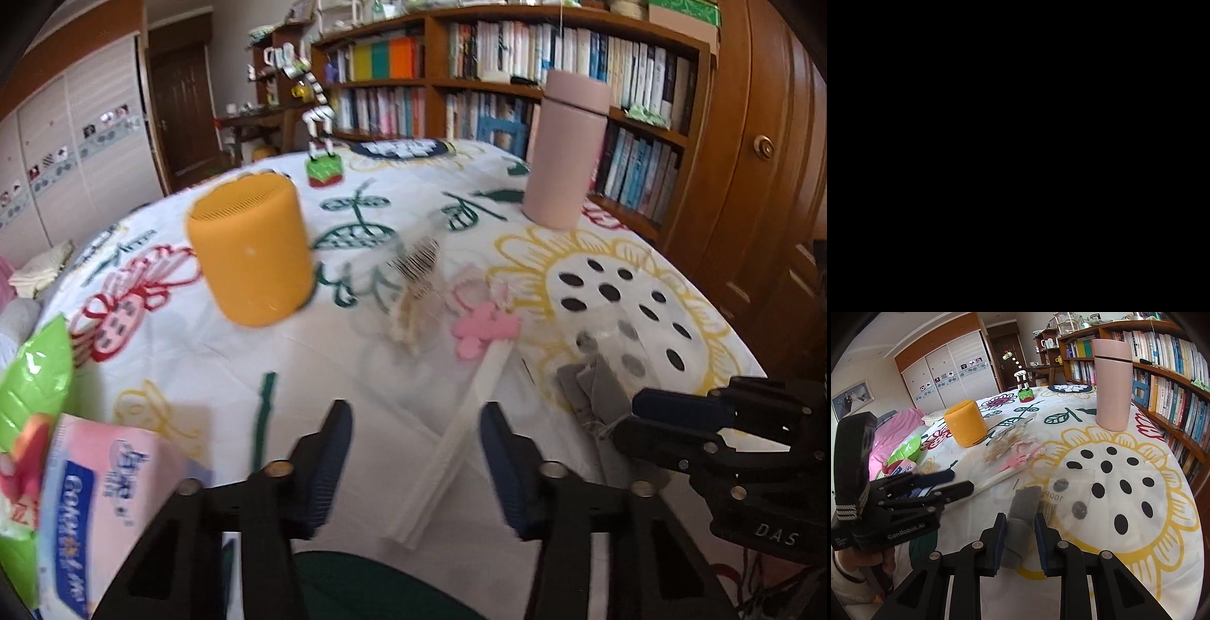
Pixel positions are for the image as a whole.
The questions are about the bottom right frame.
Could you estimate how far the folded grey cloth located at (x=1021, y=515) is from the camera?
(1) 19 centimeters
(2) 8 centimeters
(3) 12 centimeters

3

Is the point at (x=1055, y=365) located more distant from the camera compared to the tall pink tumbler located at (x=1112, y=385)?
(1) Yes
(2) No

1

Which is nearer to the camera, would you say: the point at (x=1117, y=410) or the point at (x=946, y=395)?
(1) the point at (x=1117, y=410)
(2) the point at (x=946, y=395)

1

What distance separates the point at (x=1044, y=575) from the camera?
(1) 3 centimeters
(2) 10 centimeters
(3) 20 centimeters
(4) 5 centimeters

2

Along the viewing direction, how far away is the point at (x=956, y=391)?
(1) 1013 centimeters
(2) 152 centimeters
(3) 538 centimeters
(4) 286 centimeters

4

